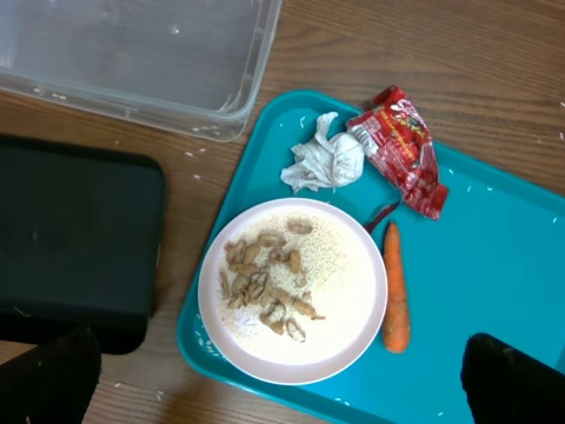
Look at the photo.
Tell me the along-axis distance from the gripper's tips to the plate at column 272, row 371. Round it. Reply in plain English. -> The plate at column 272, row 371 lies ahead of the gripper tips, along the gripper axis, by 20 centimetres.
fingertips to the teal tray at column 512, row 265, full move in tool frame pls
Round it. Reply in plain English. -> The fingertips will meet the teal tray at column 512, row 265 after a gripper-frame move of 25 centimetres to the right, 16 centimetres down and 27 centimetres forward.
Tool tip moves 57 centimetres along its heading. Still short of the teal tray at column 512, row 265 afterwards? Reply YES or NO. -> NO
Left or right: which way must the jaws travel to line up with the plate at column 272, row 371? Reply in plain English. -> In this image, the plate at column 272, row 371 sits on the gripper's left.
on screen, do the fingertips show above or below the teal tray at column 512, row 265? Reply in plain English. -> The fingertips appear below the teal tray at column 512, row 265 in the picture.
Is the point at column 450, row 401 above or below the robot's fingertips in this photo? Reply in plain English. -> In the photo, the point at column 450, row 401 is below the robot's fingertips.
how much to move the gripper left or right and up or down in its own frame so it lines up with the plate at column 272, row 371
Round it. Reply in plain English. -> The in-plane displacement from the gripper axis to the plate at column 272, row 371 amounts to 1 centimetre to the left and 24 centimetres down.
